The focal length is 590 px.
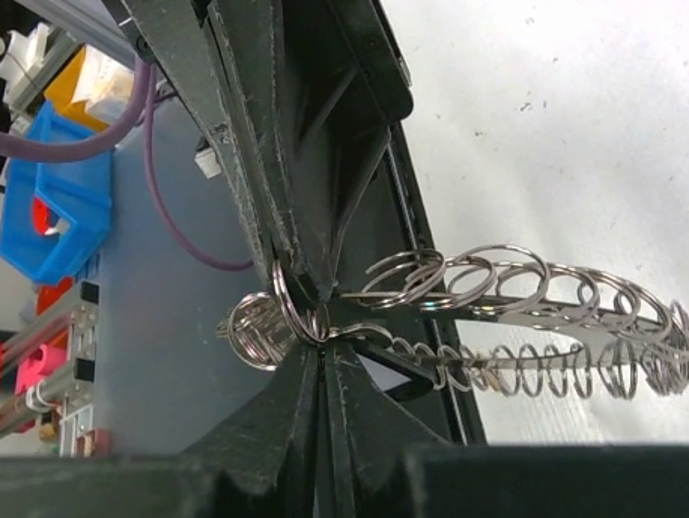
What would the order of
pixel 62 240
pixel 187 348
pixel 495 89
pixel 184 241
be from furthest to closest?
pixel 62 240
pixel 184 241
pixel 187 348
pixel 495 89

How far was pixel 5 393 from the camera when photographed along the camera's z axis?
96.4 cm

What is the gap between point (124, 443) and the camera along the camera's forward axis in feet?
2.279

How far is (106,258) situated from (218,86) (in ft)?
2.643

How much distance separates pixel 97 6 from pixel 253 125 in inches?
29.53

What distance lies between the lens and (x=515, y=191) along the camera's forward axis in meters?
0.459

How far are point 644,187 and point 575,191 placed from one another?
0.151 ft

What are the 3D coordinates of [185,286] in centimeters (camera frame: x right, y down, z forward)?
(-19.2, 3.4, 71.4)

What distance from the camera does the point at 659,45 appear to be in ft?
1.382

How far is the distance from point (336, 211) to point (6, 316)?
8.680 feet

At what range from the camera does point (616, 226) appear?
1.311ft

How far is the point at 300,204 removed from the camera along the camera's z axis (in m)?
0.139

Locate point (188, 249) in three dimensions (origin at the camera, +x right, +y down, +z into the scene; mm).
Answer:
(-185, -11, 703)

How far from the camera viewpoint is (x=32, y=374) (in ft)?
2.934

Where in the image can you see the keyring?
(291, 312)

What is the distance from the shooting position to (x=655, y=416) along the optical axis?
346 millimetres

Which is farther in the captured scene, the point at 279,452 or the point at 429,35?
the point at 429,35

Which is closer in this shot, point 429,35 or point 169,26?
point 169,26
